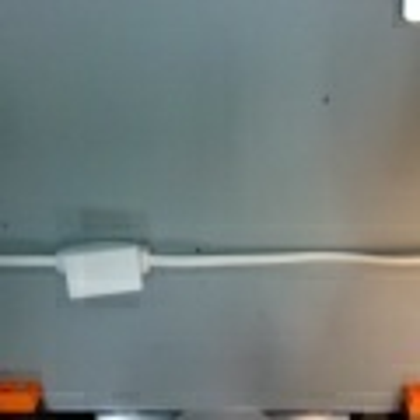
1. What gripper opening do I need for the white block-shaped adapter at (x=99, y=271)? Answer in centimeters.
Around 3.3 cm.
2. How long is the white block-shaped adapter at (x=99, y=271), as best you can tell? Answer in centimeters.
Around 5.6 cm.
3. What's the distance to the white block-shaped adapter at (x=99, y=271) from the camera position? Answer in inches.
Around 12.8 in.
